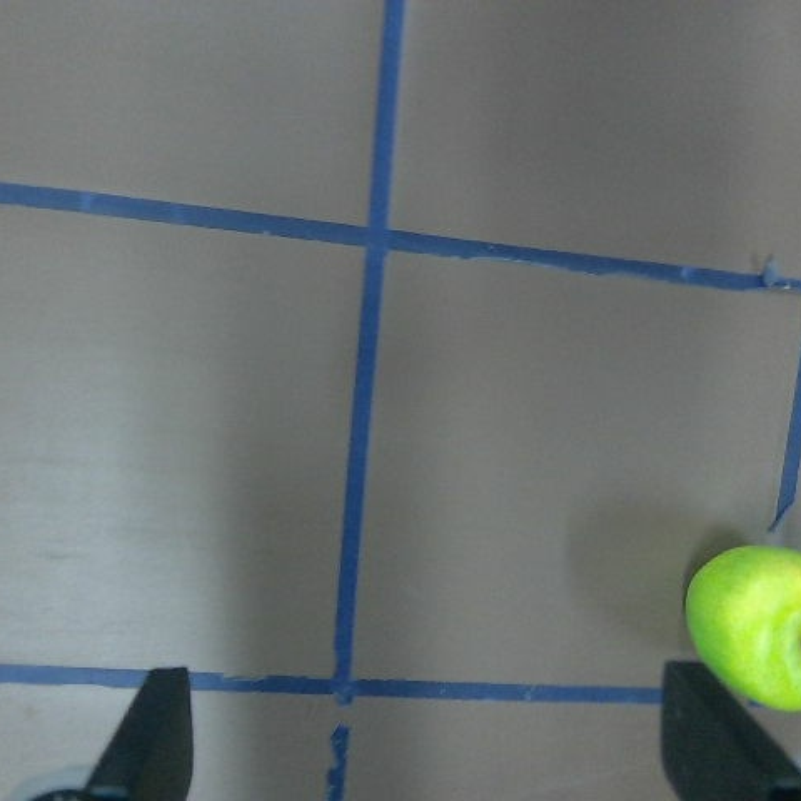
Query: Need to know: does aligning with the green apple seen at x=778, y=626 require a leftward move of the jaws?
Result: no
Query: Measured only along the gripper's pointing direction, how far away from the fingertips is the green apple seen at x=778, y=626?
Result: 9 in
